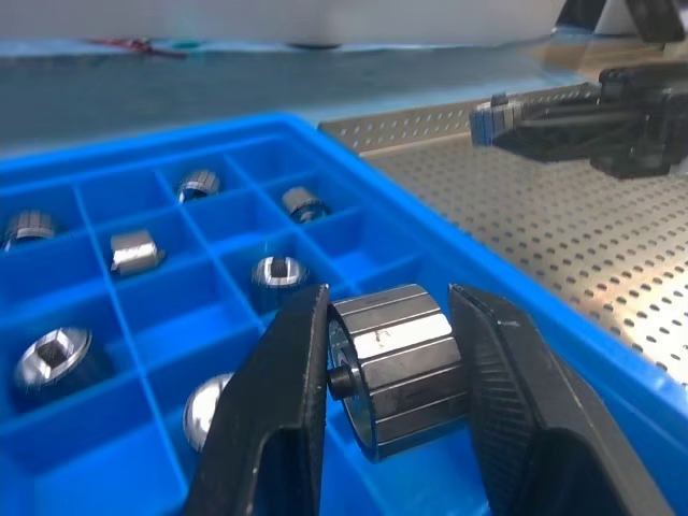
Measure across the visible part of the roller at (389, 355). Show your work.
Actual size ≈ 3.3 cm
Edges: (367, 295), (420, 441)
Apparent size = √((420 − 367)² + (441 − 295)²) = 155 px
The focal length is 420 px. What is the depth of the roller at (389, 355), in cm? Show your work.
Depth = focal length × actual size / apparent size = 420 × 3.3 / 155 = 8.9 cm
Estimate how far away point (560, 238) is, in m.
0.32
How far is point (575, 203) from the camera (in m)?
0.37
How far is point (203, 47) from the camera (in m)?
0.66
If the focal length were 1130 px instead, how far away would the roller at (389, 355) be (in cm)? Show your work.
Depth = focal length × actual size / apparent size = 1130 × 3.3 / 155 = 24.1 cm
